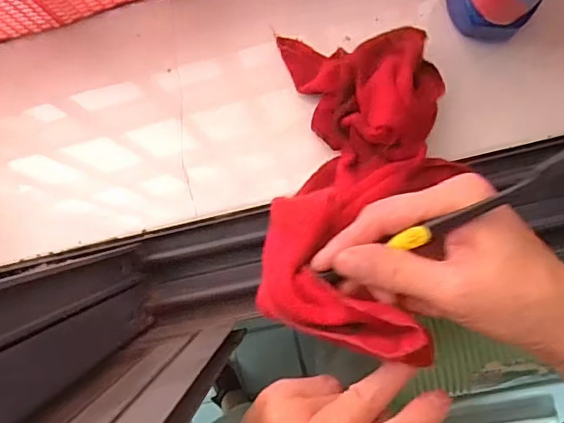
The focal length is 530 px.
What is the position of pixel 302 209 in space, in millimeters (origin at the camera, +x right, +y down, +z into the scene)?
(13, -2, 333)

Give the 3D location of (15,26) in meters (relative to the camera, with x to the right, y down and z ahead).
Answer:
(-0.224, -0.155, 0.435)

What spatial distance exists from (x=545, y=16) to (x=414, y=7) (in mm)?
92

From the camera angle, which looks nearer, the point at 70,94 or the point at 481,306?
the point at 481,306

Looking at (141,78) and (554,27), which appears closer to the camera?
(554,27)

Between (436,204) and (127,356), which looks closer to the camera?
(436,204)

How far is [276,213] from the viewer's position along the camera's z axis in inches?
13.22

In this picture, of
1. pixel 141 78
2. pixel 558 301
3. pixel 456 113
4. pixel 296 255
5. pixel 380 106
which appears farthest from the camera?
pixel 141 78

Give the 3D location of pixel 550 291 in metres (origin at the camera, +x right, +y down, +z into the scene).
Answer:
(0.120, 0.036, 0.247)

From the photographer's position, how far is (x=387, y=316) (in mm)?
279

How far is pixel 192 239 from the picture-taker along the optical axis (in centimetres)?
43.0

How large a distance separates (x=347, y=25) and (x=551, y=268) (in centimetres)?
27.8

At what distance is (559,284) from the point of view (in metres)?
0.249

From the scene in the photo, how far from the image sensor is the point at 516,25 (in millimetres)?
377

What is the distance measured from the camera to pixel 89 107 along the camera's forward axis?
0.671 meters

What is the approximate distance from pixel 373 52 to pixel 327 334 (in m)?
0.201

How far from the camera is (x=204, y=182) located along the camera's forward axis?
3.733 ft

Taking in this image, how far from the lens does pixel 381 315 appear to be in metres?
0.280

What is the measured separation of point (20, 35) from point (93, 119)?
0.259 m

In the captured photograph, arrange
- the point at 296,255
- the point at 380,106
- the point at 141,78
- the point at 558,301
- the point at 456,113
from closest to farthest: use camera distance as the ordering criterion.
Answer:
1. the point at 558,301
2. the point at 296,255
3. the point at 380,106
4. the point at 456,113
5. the point at 141,78

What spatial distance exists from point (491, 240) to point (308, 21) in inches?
10.93

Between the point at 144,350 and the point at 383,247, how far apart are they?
6.47 inches

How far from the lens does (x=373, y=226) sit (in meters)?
0.280
